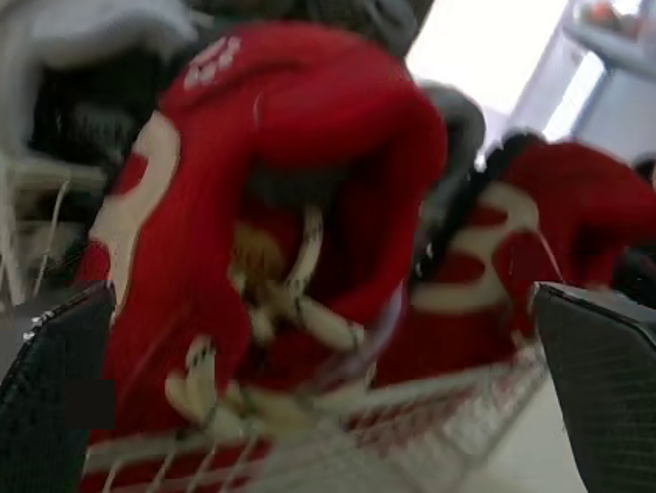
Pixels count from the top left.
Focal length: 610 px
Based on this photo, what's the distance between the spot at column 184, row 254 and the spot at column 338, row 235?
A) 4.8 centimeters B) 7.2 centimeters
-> A) 4.8 centimeters
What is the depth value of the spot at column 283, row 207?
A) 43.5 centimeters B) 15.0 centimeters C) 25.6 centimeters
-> B) 15.0 centimeters
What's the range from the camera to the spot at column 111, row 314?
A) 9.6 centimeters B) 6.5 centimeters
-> A) 9.6 centimeters
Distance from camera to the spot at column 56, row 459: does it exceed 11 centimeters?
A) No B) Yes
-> A) No
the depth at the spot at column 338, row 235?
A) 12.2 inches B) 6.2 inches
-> B) 6.2 inches
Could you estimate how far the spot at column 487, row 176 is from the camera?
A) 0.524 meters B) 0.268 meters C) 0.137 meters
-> B) 0.268 meters
